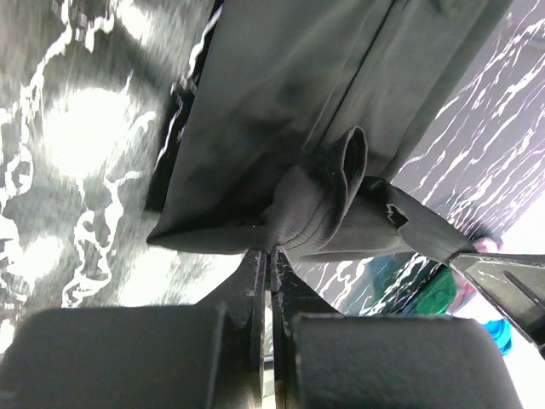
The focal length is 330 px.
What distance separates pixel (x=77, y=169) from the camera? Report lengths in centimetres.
19.0 centimetres

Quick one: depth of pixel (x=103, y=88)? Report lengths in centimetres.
17.1 centimetres

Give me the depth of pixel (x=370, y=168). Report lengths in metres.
0.314 metres

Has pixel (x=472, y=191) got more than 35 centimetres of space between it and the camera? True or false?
true

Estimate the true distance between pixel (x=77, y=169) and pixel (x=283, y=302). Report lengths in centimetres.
16.6 centimetres

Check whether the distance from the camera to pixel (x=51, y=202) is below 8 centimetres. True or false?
false

